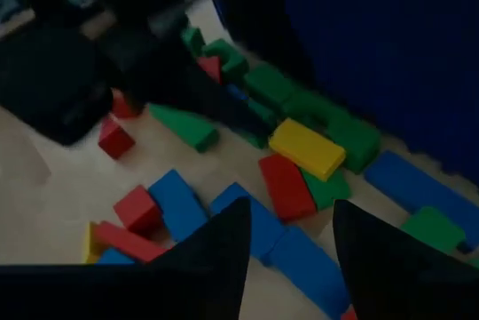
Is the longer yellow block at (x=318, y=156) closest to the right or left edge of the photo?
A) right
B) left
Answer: A
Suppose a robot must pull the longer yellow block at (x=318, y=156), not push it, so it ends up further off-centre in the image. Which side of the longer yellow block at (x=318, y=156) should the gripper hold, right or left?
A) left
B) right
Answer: B
